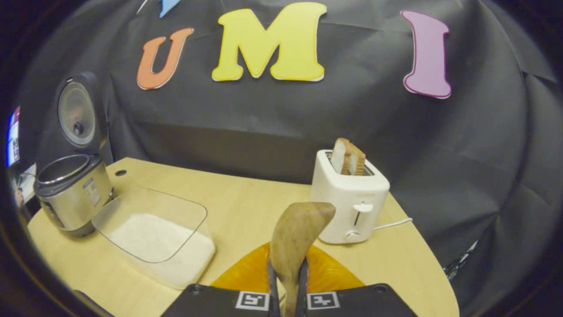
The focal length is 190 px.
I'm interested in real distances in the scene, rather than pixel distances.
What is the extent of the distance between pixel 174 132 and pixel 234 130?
261mm

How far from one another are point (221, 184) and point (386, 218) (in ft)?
1.637

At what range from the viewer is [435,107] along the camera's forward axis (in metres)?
0.395

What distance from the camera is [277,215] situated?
450mm

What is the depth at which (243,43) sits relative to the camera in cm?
48.0

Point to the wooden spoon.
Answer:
(295, 238)

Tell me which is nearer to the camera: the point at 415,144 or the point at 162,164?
the point at 415,144

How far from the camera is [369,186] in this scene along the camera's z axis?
0.307m

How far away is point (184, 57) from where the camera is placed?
541mm

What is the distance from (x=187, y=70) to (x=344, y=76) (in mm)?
507

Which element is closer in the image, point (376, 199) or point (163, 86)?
point (376, 199)

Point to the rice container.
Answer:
(160, 238)

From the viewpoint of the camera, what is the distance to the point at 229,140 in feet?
1.941

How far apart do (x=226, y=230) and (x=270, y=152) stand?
0.292 meters

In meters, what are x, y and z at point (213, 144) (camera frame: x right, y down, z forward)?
(-0.222, -0.056, 0.612)

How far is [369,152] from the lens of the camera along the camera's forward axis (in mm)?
510

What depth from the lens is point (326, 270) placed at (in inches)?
3.58

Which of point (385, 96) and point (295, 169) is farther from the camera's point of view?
point (295, 169)

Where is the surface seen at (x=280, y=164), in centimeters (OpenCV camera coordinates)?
(-0.3, 1.9, 59.3)
